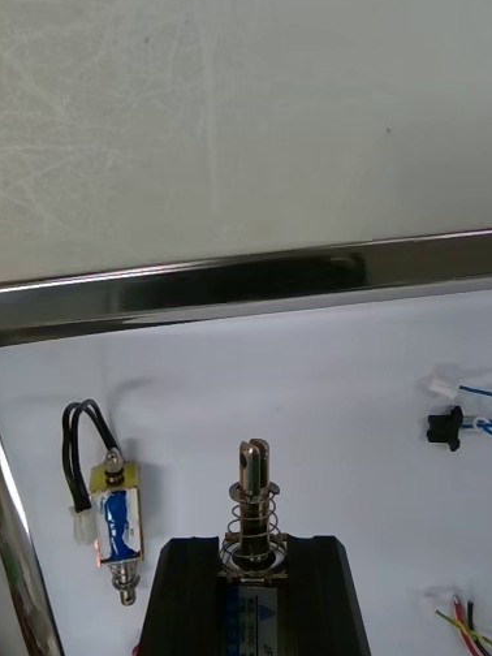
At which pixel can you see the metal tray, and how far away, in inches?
column 281, row 279, 4.9 inches
